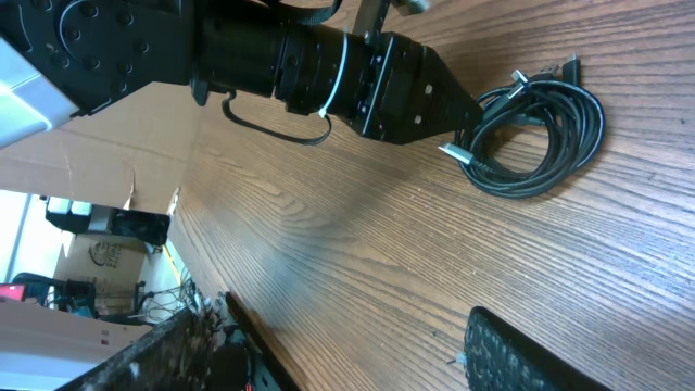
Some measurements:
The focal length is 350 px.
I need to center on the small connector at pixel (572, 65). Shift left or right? right
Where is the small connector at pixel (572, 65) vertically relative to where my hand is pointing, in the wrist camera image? up: 4.9 centimeters
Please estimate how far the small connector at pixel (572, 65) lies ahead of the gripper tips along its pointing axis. about 21.8 centimeters
